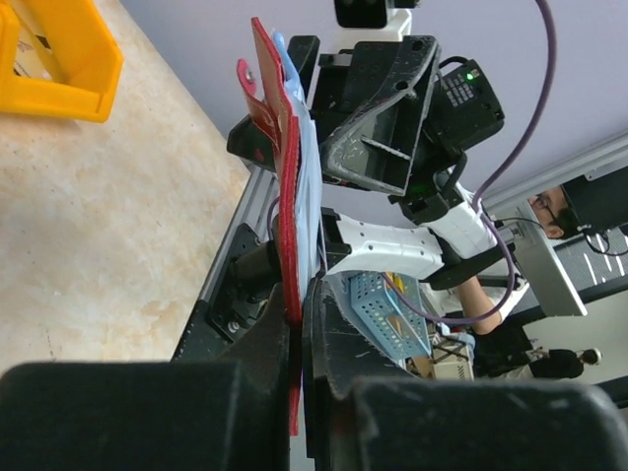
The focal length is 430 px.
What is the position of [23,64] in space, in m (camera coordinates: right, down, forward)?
(-0.263, -0.155, 0.376)

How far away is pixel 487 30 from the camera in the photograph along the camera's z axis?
64.3cm

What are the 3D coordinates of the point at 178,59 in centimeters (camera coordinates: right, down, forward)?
(-22.4, -29.1, 69.7)

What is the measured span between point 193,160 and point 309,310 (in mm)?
525

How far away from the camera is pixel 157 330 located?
403mm

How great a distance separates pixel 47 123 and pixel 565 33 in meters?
0.71

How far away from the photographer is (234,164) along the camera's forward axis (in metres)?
0.70

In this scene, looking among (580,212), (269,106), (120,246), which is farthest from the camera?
(580,212)

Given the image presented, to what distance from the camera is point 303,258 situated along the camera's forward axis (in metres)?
0.13

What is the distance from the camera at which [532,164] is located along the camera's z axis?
775 mm

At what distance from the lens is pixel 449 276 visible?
61.5 centimetres

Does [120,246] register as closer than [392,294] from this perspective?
Yes

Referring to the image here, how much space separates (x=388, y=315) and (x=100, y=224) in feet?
1.98

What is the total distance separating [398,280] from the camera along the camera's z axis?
1.09 meters

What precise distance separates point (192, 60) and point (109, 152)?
1.041ft

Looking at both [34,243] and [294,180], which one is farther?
[34,243]

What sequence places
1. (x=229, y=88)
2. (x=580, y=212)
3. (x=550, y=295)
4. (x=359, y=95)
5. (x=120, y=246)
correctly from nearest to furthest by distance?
(x=359, y=95) → (x=120, y=246) → (x=229, y=88) → (x=580, y=212) → (x=550, y=295)

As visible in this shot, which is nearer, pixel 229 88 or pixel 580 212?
pixel 229 88

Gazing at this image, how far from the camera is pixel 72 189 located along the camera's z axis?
0.39 metres

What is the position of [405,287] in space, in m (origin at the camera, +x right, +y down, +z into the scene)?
(0.231, 0.131, 1.084)

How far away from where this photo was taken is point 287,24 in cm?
66.1

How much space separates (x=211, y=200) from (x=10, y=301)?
1.047 feet
